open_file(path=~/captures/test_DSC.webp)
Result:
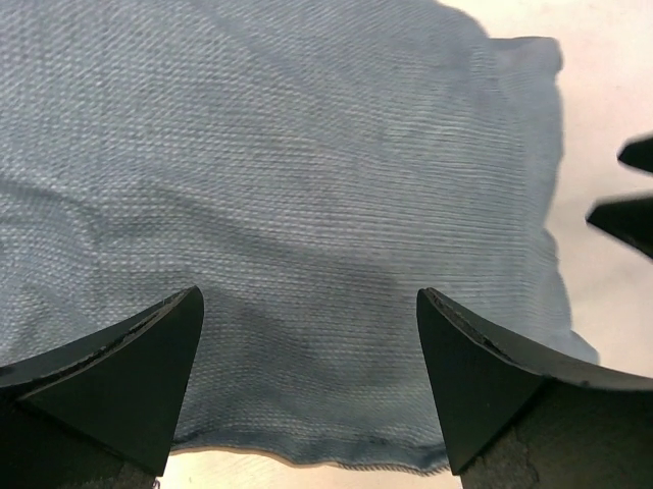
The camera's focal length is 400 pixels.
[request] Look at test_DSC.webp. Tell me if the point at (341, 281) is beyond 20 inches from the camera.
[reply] no
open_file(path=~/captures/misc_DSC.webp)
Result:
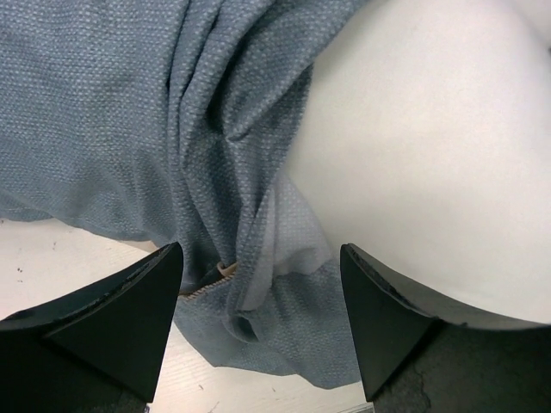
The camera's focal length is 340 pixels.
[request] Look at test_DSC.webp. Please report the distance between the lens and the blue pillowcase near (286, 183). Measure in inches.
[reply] Somewhere near 7.2 inches.
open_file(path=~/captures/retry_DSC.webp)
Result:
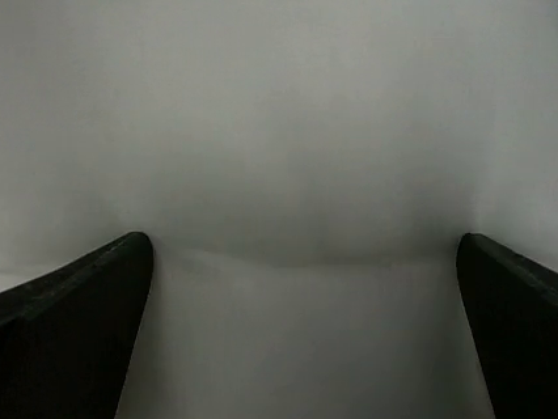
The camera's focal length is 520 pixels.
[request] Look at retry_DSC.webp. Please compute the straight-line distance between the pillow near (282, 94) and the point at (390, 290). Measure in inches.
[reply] Straight line: 2.5 inches.
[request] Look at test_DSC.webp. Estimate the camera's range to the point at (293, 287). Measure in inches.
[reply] The point at (293, 287) sits about 7.2 inches away.
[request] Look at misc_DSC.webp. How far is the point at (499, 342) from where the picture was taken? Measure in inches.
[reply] Depth: 1.8 inches.
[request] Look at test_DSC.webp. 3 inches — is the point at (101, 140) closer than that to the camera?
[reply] no
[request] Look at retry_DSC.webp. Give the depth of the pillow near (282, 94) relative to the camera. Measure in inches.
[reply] Looks like 5.5 inches.
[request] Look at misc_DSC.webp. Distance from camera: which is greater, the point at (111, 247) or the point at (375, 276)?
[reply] The point at (111, 247), it's more distant.
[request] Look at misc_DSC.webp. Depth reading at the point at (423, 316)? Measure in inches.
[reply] The depth is 2.8 inches.
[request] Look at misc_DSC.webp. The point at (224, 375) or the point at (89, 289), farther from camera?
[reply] the point at (224, 375)
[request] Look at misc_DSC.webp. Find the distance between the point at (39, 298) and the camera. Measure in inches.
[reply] 13.1 inches from the camera.
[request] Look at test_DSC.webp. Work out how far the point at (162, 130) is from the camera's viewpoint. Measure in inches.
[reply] Roughly 6.8 inches.
